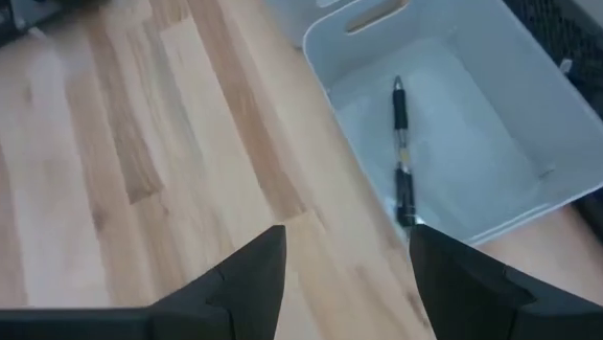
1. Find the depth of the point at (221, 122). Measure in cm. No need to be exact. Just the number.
35
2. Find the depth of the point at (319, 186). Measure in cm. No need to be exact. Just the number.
31
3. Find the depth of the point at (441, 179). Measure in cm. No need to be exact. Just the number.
29
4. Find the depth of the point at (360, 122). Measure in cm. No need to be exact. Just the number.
32
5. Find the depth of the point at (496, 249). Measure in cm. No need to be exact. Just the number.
26
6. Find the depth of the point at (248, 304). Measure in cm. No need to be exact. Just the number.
7
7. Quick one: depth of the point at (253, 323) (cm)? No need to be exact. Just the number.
7
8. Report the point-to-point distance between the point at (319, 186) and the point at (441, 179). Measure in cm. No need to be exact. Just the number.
11
